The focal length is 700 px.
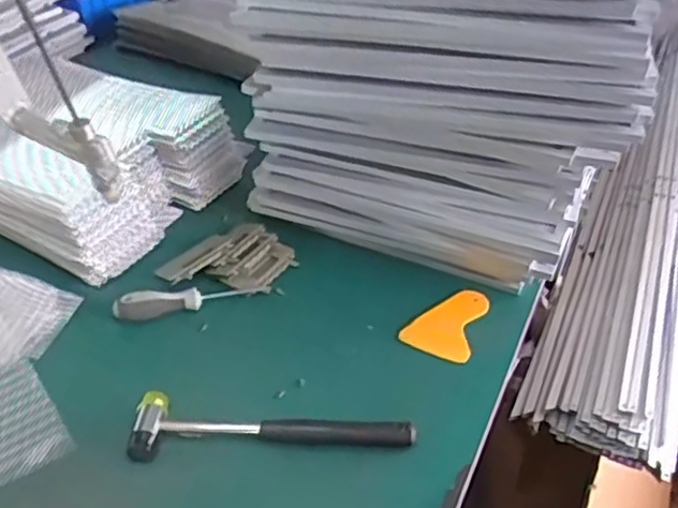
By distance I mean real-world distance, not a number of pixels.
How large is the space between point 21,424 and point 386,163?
0.423 m

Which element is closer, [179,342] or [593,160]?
[593,160]

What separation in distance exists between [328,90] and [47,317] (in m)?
0.359

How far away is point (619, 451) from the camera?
0.782 m

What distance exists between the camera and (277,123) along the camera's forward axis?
734 mm

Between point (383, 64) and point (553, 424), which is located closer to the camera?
point (383, 64)

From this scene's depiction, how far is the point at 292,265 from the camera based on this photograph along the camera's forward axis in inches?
31.12

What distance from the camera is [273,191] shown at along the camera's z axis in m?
0.799

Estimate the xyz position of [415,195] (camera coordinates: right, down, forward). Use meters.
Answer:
(0.080, -0.061, 0.733)

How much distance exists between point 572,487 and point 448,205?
0.713m

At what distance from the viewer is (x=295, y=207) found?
0.802 meters

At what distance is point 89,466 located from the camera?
59.9 centimetres

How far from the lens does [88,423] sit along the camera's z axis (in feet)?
2.072

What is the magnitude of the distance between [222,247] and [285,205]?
0.086m

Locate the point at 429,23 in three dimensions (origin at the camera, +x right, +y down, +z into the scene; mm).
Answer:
(74, -190, 577)

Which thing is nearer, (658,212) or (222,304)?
(222,304)

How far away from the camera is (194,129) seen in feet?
2.780

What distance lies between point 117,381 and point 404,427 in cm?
27.2

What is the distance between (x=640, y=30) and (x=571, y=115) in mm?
91

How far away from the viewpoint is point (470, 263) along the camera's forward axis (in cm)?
74.8

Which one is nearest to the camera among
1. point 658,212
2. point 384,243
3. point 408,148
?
point 408,148

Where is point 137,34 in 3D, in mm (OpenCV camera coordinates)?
(-344, -375, 1202)

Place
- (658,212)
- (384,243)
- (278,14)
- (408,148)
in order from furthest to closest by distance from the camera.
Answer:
(658,212)
(384,243)
(408,148)
(278,14)
